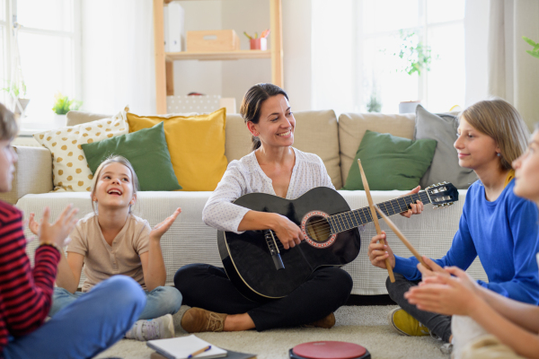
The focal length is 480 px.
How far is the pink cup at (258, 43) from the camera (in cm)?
371.5
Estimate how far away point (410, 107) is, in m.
3.116
